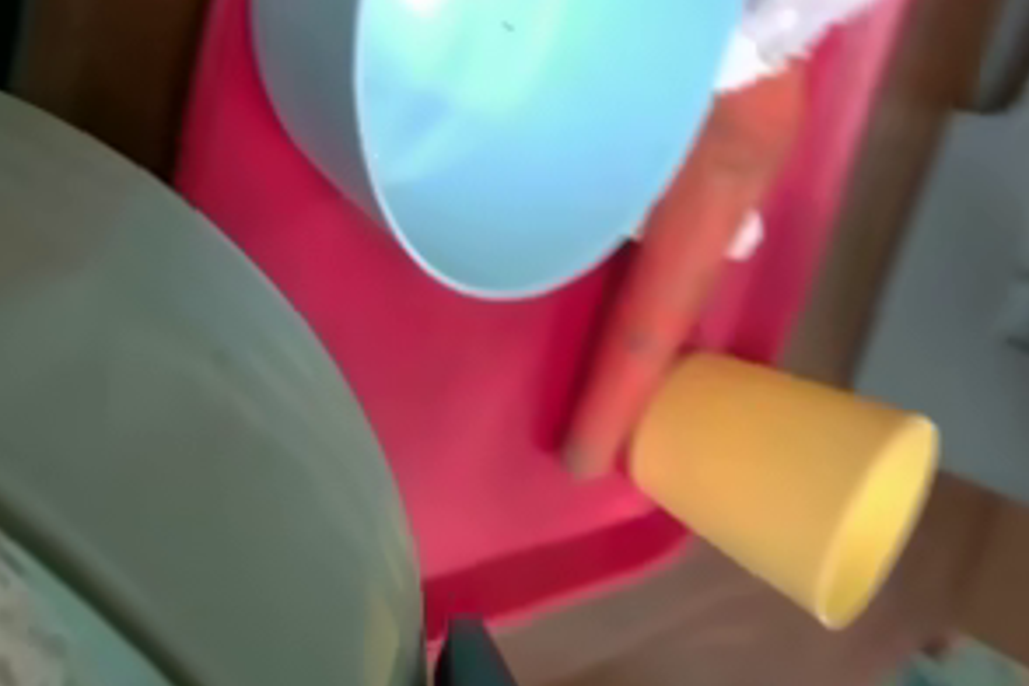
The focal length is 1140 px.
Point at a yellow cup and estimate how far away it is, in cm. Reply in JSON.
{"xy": [789, 463], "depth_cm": 35.3}
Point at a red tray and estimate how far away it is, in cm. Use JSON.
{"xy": [463, 362], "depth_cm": 31.5}
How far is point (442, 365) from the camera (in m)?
0.31
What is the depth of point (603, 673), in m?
0.46
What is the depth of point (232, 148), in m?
0.23
